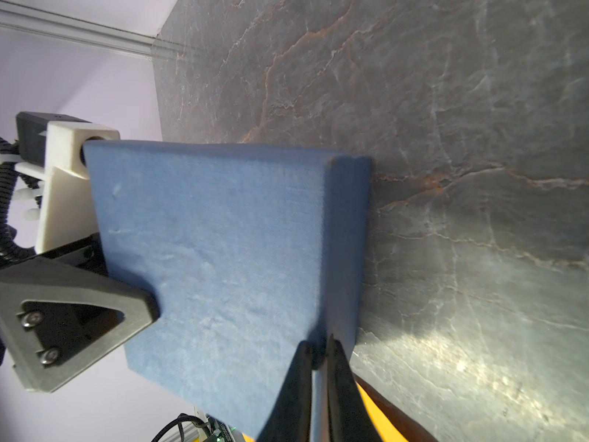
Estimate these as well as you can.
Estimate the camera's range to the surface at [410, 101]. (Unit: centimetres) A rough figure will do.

11 cm

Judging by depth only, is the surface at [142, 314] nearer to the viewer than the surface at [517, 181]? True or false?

False

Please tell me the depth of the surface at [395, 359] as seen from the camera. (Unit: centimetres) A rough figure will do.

15 cm

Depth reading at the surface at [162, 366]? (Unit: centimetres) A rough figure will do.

16 cm

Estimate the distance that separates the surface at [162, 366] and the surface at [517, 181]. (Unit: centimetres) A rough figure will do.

20 cm

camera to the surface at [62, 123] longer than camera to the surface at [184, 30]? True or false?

False

